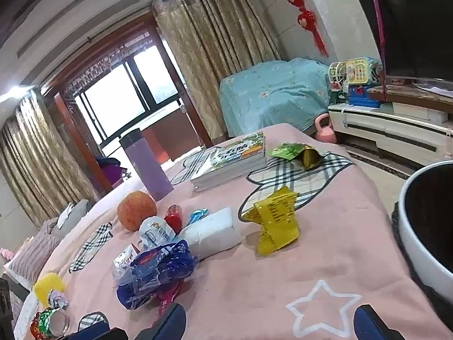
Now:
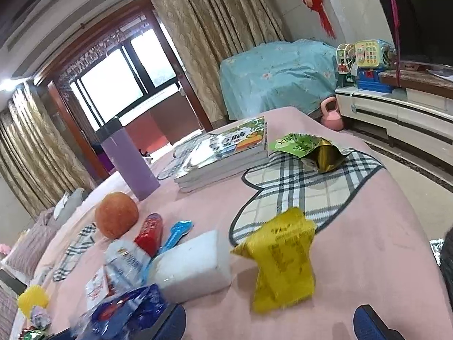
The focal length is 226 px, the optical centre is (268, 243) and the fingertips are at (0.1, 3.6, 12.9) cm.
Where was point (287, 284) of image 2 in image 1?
[281, 231]
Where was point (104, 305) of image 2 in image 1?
[142, 255]
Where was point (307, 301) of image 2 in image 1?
[295, 242]
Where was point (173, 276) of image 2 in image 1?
[198, 236]
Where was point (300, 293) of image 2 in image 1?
[290, 238]
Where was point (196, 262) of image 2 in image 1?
[217, 225]
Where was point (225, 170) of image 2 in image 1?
[232, 173]
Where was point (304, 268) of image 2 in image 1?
[291, 220]
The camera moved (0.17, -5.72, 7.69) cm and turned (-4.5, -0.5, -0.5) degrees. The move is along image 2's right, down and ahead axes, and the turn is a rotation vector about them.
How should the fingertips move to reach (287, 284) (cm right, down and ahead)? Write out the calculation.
In image 1: (281, 231)
Lens distortion: small
With the camera's turn undone = (281, 231) rotated by (4.5, 0.5, 0.5) degrees = (283, 213)
Parallax in y = 213 - 284 = -71 px
Pixels from centre = 213 - 243 = -30 px
Depth = (focal length × move down - pixels from centre × move ahead) / parallax = (226 × (-5.72) - (-30) × 7.69) / (-71) = (-1292.72 - (-230.7)) / (-71) = -1062.02 / (-71) = 15.0 cm
Right of the camera = (x - centre x) × depth / focal length = (287 - 268) × 15.0 / 226 = 1.3 cm
Down from the camera = (y - centre y) × depth / focal length = (284 - 243) × 15.0 / 226 = 2.7 cm
From the fingertips = (right, down, depth) - fingertips = (1.3, 2.7, 15.0) - (0.1, 3.6, 12.9) = (1.2, -0.9, 2.1) cm
Between the fingers? no
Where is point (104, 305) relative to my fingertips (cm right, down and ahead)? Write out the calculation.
In image 1: (142, 255)
Lens distortion: too large to triangulate
Depth ≈ 13.8 cm
Right of the camera ≈ -12.9 cm
Down from the camera ≈ 4.9 cm
From the fingertips = (right, down, depth) - fingertips = (-12.9, 4.9, 13.8) - (0.1, 3.6, 12.9) = (-13.0, 1.3, 0.9) cm
Between the fingers? no
